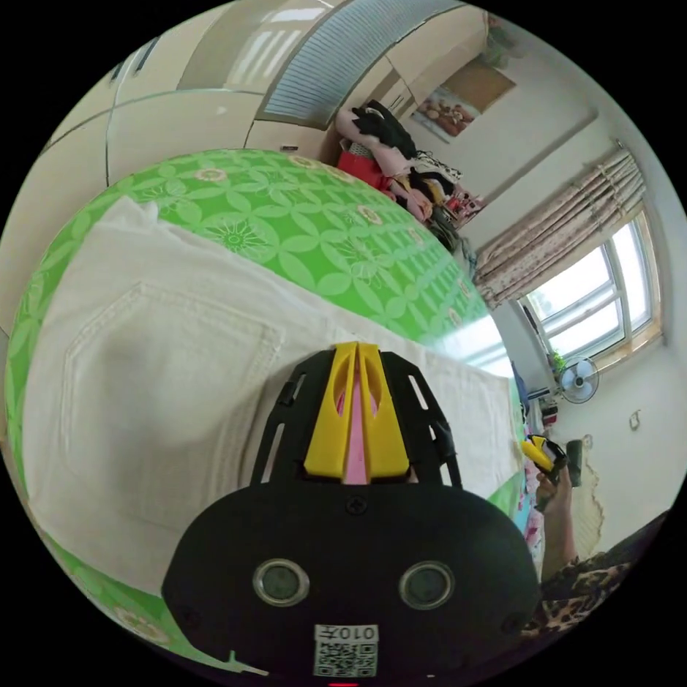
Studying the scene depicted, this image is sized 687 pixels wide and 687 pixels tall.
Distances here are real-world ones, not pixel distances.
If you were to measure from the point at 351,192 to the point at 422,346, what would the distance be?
0.493 metres

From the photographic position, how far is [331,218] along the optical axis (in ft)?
1.236

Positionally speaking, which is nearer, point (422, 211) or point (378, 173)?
point (378, 173)

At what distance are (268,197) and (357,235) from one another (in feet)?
0.630

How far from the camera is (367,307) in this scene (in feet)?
0.998

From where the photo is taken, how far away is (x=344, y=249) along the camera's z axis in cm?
34.6

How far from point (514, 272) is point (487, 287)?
12.80 inches

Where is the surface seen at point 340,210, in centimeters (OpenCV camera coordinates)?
(-0.8, -30.4, 41.4)

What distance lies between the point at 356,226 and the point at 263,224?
223 mm

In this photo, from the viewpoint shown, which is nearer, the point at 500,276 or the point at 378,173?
the point at 378,173

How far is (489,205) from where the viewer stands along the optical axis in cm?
142.9

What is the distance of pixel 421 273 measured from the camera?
1.574ft

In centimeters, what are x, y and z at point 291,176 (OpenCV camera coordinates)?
(-12.5, -39.6, 38.5)

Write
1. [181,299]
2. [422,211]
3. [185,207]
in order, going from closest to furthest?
1. [181,299]
2. [185,207]
3. [422,211]

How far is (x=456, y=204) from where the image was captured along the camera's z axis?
1.609m

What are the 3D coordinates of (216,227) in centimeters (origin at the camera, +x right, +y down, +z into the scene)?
(-17.3, -15.7, 22.2)

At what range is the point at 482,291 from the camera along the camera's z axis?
5.733 feet

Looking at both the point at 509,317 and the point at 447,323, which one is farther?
the point at 509,317

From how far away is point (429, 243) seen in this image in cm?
65.5

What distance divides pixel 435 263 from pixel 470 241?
1.728 m

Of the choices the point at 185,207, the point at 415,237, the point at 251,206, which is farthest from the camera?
the point at 415,237

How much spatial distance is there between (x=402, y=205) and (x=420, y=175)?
322mm

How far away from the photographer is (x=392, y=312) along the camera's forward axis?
33.3 cm
